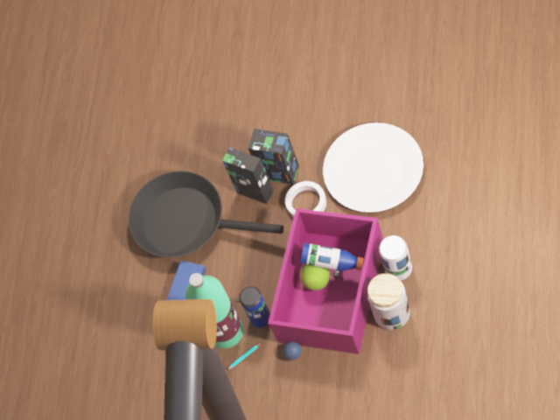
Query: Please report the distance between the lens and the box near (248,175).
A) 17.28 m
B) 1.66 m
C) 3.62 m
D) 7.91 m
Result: C
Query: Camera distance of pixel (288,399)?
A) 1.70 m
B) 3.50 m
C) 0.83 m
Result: B
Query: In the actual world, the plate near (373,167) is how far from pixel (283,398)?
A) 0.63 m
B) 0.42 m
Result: A
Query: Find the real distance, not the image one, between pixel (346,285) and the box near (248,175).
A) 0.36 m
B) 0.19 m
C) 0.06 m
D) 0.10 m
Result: A
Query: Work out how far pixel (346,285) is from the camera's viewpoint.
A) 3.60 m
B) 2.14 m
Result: A
